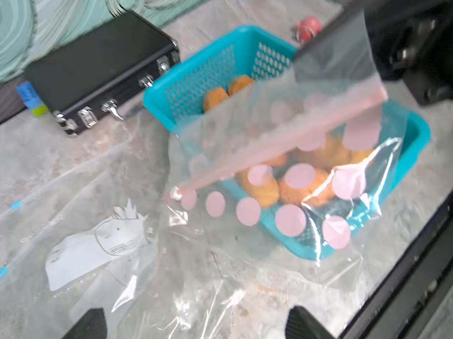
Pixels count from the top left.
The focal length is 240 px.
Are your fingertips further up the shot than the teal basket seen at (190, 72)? No.
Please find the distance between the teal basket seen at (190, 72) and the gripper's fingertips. 41 cm.
